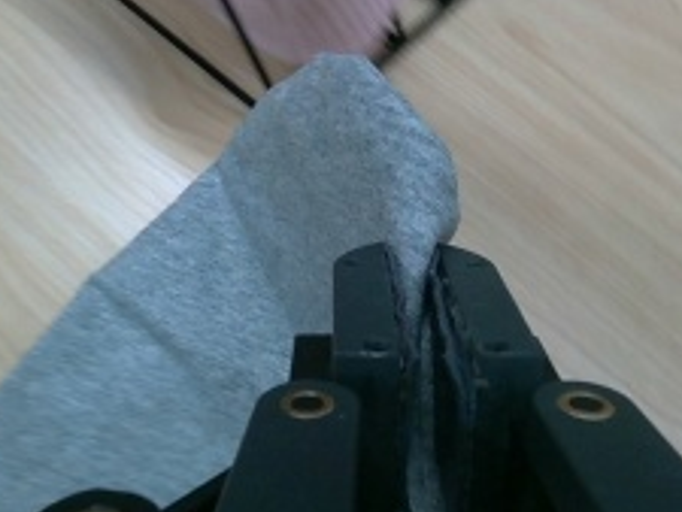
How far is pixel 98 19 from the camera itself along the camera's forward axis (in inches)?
11.34

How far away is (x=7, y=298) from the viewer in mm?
237

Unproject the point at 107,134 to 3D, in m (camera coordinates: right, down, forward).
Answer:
(-0.093, -0.048, 0.264)

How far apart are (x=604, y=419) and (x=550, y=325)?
16.5 cm

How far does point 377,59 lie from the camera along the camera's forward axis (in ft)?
0.896

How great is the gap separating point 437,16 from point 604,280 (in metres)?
0.133

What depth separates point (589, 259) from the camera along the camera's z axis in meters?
0.236

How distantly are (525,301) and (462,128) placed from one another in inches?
2.92

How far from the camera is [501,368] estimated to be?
75 millimetres

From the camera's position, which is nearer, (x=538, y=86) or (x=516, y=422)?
(x=516, y=422)

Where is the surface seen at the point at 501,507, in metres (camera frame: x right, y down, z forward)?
(0.019, 0.030, 0.079)

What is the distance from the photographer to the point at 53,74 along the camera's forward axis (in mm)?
277

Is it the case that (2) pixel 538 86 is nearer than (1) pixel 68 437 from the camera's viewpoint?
No

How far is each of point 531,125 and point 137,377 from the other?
0.570ft

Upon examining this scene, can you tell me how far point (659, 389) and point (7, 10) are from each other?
1.001 ft

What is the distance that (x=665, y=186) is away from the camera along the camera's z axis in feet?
0.806

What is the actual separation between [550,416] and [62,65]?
27.1 centimetres

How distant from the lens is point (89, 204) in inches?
9.90

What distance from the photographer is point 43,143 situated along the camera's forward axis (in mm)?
263

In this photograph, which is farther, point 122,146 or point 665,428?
point 122,146

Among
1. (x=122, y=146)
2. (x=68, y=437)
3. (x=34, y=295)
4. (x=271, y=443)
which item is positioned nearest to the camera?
(x=271, y=443)

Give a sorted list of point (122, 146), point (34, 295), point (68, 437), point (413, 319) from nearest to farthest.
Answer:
point (413, 319), point (68, 437), point (34, 295), point (122, 146)

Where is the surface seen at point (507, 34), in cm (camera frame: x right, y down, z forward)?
(7.1, -9.3, 27.7)
